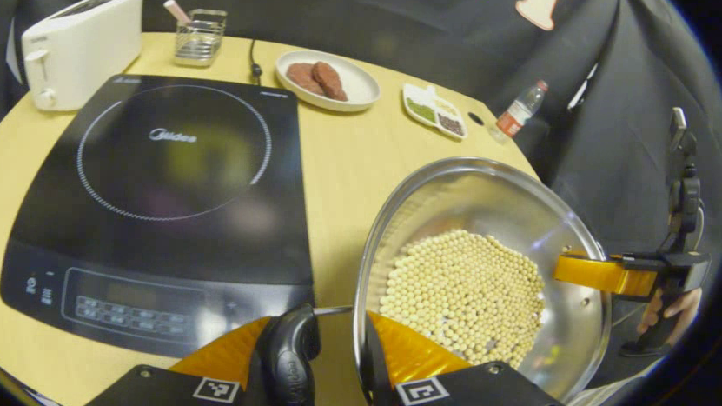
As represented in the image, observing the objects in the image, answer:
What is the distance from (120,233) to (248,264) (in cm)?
11.2

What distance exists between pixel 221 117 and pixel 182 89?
0.085 meters

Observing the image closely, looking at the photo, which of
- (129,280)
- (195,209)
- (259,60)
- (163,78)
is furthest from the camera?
(259,60)

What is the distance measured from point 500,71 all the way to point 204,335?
40.91 inches

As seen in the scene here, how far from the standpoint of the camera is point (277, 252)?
217 mm

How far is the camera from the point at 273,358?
0.101 meters

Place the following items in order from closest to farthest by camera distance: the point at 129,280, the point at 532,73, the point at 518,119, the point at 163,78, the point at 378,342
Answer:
1. the point at 378,342
2. the point at 129,280
3. the point at 163,78
4. the point at 518,119
5. the point at 532,73

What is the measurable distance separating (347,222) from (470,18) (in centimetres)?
75.6

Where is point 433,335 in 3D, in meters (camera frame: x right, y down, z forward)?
(0.060, 0.117, 0.190)

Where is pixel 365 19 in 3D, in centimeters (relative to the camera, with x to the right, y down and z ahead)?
(3.0, -52.2, 56.2)

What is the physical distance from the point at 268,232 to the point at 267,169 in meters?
0.077

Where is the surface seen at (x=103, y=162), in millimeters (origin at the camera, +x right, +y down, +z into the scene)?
(-243, -39, 177)

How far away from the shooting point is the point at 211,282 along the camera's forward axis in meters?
0.176

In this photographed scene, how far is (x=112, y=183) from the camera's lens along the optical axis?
0.569 ft

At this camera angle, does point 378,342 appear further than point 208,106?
No

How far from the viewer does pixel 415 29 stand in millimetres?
608

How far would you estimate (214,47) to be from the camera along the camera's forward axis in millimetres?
378

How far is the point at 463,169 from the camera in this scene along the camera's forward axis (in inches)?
8.98

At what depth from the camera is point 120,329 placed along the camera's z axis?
0.120 m

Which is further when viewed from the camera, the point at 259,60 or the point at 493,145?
the point at 493,145

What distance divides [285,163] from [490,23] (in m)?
0.808

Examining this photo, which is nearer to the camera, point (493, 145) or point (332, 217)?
point (332, 217)

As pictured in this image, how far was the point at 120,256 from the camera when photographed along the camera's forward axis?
14.8 cm
